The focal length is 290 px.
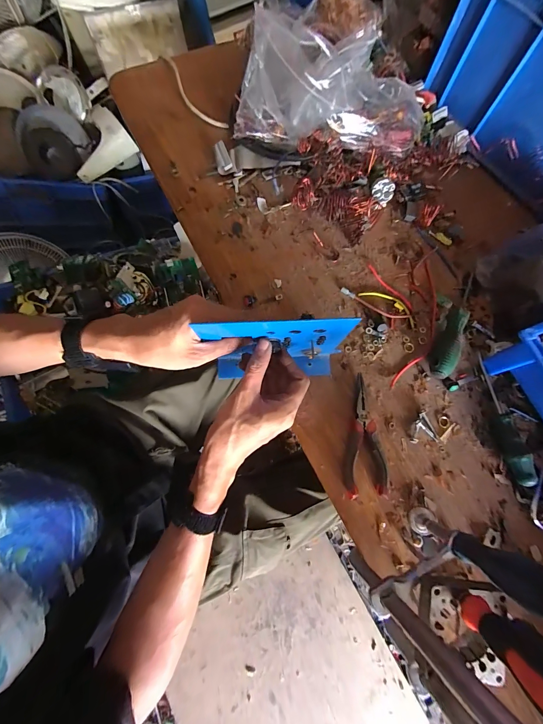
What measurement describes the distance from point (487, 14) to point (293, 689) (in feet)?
4.994

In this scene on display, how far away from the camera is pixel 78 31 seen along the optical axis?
94.4 centimetres

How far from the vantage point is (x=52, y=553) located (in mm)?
287

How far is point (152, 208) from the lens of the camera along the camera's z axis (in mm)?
1104

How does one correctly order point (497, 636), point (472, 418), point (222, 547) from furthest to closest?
point (222, 547) > point (472, 418) > point (497, 636)

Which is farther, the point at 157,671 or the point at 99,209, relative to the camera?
the point at 99,209

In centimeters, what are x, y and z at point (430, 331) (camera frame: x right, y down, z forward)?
(23.5, -4.6, 43.3)

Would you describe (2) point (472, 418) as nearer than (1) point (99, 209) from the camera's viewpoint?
Yes

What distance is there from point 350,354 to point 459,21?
0.562 m

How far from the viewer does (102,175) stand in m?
0.935

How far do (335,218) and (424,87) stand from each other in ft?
1.087

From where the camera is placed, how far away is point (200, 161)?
52.6cm

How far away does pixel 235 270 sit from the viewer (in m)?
0.461

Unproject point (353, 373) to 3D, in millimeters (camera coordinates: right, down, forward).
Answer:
(115, 16, 412)

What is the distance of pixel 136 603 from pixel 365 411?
32.9 centimetres

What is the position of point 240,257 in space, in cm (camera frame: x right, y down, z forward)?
(-5.0, -16.8, 46.9)

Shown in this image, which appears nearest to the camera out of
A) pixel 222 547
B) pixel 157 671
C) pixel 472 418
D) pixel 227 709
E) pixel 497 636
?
pixel 497 636

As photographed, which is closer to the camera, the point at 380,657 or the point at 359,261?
the point at 359,261

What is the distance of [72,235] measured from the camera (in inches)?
40.81

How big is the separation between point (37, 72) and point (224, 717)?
1.963 m

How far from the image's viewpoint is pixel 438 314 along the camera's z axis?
441 mm

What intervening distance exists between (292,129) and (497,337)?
0.447 metres

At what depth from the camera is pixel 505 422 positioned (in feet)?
1.245
